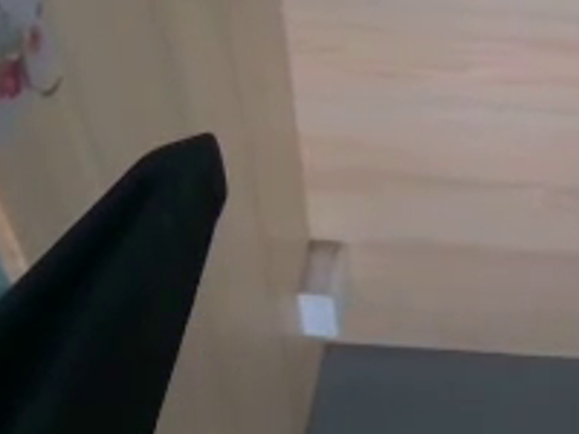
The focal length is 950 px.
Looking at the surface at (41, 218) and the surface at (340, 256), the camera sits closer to the surface at (41, 218).
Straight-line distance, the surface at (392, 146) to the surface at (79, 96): 55.7 cm.
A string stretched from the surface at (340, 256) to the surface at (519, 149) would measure 26.7 cm.
